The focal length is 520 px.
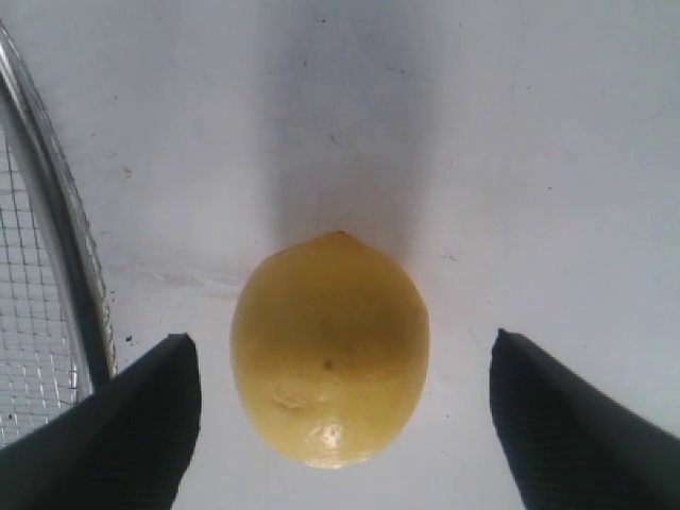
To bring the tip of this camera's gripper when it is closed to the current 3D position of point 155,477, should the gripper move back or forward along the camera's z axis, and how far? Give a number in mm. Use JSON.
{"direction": "back", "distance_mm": 25}

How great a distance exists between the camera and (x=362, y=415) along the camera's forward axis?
0.126 metres

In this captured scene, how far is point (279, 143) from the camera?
0.557 feet

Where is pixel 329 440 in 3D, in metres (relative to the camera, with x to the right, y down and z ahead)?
(-0.002, 0.051, 0.129)

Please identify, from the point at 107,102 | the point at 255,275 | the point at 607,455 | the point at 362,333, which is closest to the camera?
the point at 607,455

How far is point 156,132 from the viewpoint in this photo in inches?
6.82

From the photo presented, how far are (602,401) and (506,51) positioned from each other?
0.108 meters

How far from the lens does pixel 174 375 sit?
0.332 feet

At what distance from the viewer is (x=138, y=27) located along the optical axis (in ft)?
0.550

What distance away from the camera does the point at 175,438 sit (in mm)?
104

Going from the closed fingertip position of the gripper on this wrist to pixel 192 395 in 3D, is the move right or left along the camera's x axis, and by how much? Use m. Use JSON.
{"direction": "left", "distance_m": 0.033}

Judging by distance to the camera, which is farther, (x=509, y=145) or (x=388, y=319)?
(x=509, y=145)

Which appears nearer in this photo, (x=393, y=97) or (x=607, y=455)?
(x=607, y=455)

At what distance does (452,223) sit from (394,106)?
0.136ft

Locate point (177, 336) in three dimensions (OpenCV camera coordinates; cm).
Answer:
(-3.5, 2.3, 11.3)

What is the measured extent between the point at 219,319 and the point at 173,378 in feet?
0.274

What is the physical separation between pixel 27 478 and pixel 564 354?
0.157 m

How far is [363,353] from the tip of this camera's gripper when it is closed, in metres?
0.007

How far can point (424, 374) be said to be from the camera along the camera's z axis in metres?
0.141

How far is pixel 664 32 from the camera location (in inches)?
5.95

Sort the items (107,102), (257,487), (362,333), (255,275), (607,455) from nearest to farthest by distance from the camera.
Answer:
(607,455) → (362,333) → (255,275) → (107,102) → (257,487)

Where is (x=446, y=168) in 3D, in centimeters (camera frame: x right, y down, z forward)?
(3.4, -2.0, 16.6)

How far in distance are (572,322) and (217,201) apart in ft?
0.404

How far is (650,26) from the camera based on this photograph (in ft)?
0.497

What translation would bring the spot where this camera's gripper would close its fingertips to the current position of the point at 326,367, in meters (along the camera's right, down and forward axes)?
(-0.004, 0.000, 0.002)

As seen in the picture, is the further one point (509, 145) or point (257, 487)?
point (257, 487)

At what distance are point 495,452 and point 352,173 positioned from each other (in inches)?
4.27
